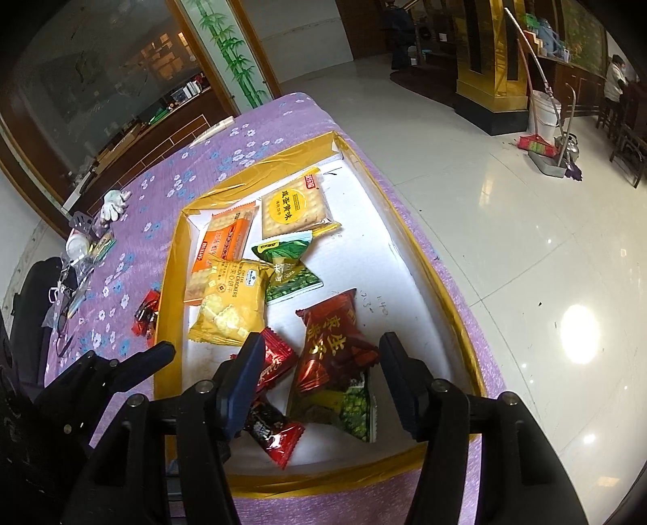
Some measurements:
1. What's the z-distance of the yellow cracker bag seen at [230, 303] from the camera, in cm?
The range from the camera to the yellow cracker bag seen at [230, 303] is 18.8 cm.
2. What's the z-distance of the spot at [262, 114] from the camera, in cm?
The range from the camera to the spot at [262, 114] is 50.8 cm.
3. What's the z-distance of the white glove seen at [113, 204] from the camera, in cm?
The range from the camera to the white glove seen at [113, 204] is 49.8 cm.
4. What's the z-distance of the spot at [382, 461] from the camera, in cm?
The range from the camera to the spot at [382, 461] is 10.7 cm.
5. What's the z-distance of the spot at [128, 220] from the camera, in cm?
The range from the camera to the spot at [128, 220] is 45.7 cm.
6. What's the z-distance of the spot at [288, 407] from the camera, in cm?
The range from the camera to the spot at [288, 407] is 15.8 cm.
